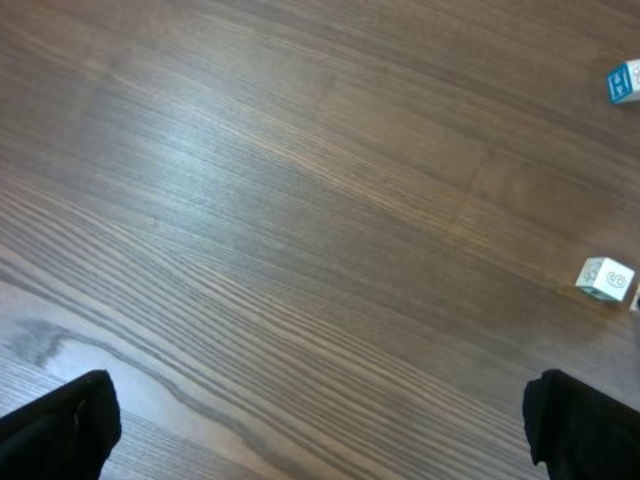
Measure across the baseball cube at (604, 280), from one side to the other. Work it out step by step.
True span ≈ 3.6 cm
Edge pixels: (597, 296), (613, 260)
Span in the image = √((613 − 597)² + (296 − 260)²) = 39 px
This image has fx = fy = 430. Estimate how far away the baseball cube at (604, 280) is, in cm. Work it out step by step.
Depth = focal length × true span ÷ span in the image = 430 × 3.6 ÷ 39 = 39.7 cm
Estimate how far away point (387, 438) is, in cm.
39.8
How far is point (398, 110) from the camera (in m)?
0.426
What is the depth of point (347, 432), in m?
0.398
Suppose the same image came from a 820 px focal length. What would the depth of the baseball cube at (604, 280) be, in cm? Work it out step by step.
Depth = focal length × true span ÷ span in the image = 820 × 3.6 ÷ 39 = 75.7 cm
